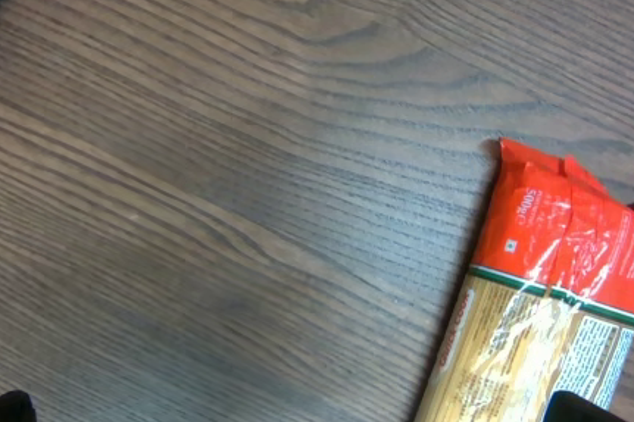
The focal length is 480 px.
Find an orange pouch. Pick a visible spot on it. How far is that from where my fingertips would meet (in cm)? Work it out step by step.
Where the fingertips would meet: at (276, 419), depth ≈ 9.5 cm
Orange pouch: at (562, 269), depth ≈ 22.1 cm
Forward = object depth - fingertip depth = 22.1 - 9.5 = 12.6 cm
Right of the fingertips ≈ 13.2 cm
Down from the fingertips ≈ -2.5 cm
Total distance = √(forward² + right² + down²) = √(12.6² + 13.2² + (-2.5)²) = 18.4 cm
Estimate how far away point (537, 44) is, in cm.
24.9
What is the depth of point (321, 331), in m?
0.256
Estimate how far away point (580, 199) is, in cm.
22.3
